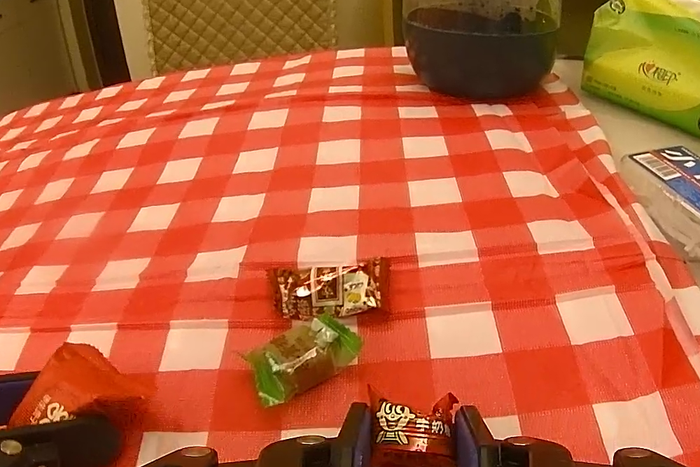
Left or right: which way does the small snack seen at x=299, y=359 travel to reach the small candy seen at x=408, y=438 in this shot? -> Right
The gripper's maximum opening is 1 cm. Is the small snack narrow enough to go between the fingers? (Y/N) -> N
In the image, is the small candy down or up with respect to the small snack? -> Down
